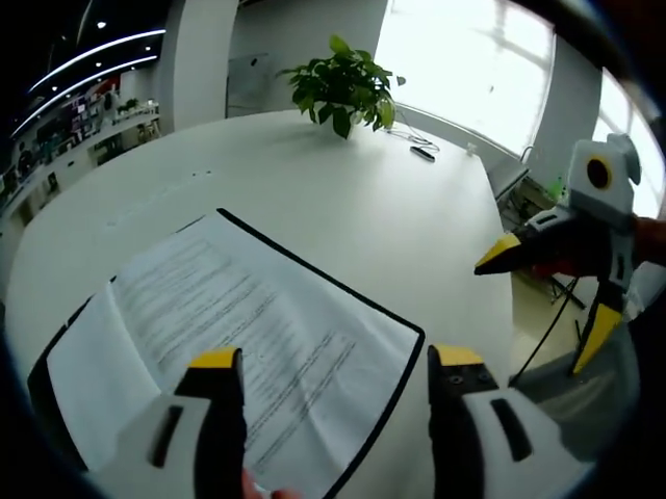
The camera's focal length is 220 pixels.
Q: The printed page at column 240, row 333 is how far from the camera in cm? Leave out the unit.
A: 16.2
Q: Tell me the distance from the camera to the spot at pixel column 180, row 129. Measure in cm. Leave out the unit.
A: 175.7
Q: Which has the lower depth value, the spot at pixel column 391, row 401 or the spot at pixel column 429, row 237?
A: spot at pixel column 391, row 401
Q: Now determine: the spot at pixel column 509, row 151 or the spot at pixel column 302, row 194, which is farther from the camera?
A: spot at pixel column 509, row 151
Q: Estimate the camera's range to the spot at pixel column 227, row 219. Measure in cm. Leave out the unit.
A: 27.1
Q: Quick check: how far is the printed page at column 240, row 333 from the spot at pixel column 409, row 417 in cm? Leave out the unit.
A: 15.9
Q: How far into the scene is the spot at pixel column 409, row 417, counting from the camera in cm? Leave out the unit.
A: 13.5
Q: Give the 3D distance separating the spot at pixel column 391, row 401 and the spot at pixel column 509, row 151. Measure in cm. Leave out the unit.
A: 238.3
